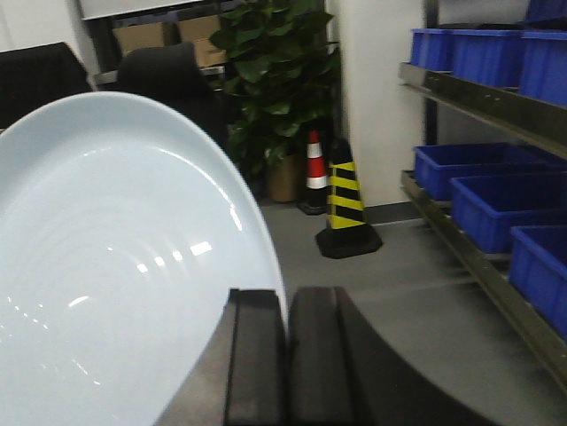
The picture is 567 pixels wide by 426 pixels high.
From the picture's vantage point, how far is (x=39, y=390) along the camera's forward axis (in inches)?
7.57

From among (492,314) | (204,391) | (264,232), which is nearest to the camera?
(204,391)

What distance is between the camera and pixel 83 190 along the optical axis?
210 millimetres

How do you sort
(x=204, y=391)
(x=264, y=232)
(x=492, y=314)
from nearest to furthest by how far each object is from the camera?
(x=204, y=391)
(x=264, y=232)
(x=492, y=314)

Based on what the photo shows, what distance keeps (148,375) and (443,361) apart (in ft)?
5.06

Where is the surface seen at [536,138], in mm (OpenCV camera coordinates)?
(639, -150, 1123)

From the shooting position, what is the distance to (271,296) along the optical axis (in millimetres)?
102

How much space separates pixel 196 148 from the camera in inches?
7.52

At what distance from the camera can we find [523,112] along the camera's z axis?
3.813 ft

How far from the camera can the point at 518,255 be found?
4.277 ft

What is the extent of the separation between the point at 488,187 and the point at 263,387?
181.6cm

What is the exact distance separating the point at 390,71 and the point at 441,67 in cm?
40.4

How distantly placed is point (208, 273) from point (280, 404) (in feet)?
0.39

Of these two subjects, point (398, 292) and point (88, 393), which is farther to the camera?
point (398, 292)

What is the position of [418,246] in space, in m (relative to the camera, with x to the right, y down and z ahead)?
(0.674, 0.240, 2.204)

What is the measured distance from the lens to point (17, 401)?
190 millimetres

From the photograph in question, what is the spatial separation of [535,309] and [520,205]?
23.91 inches

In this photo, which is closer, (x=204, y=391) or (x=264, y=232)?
(x=204, y=391)

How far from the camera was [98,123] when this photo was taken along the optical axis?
20.8 cm

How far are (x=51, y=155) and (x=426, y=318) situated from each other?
1737 millimetres

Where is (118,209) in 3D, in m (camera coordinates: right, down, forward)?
(-0.077, 0.005, 0.204)

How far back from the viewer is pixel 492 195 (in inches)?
68.07
